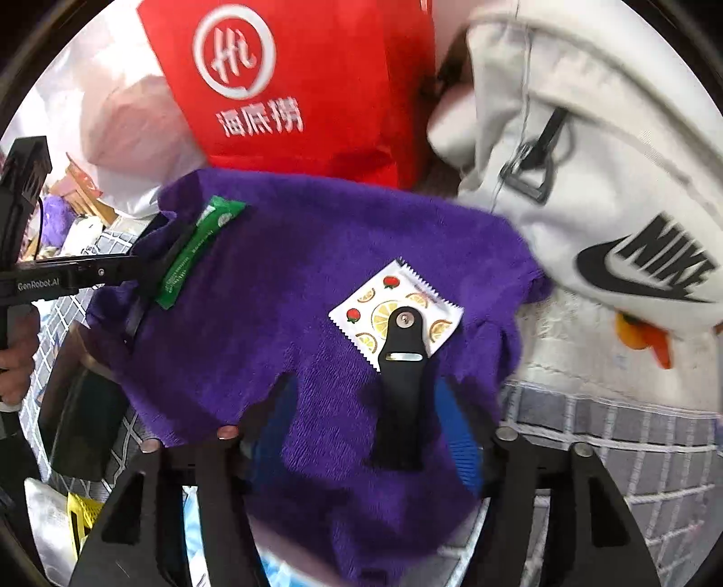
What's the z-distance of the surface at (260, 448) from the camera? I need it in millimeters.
71 mm

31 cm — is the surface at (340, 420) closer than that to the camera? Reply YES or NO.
YES

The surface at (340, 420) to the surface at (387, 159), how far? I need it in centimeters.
17.3 cm

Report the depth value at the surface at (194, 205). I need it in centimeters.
24.9 cm

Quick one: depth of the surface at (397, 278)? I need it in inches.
7.2 in

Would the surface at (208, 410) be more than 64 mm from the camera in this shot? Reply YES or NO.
YES

